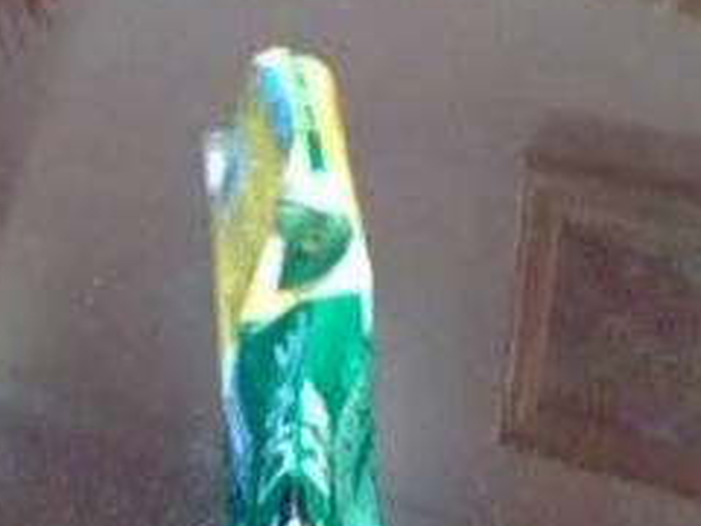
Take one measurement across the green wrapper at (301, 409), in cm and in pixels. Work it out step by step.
Real span ≈ 3.8 cm
Edge pixels: (224, 412), (373, 407)
Span in pixels = √((373 - 224)² + (412 - 407)²) = 149 px
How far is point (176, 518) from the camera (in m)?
0.279
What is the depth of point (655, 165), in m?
0.414
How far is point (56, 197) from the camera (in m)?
0.404
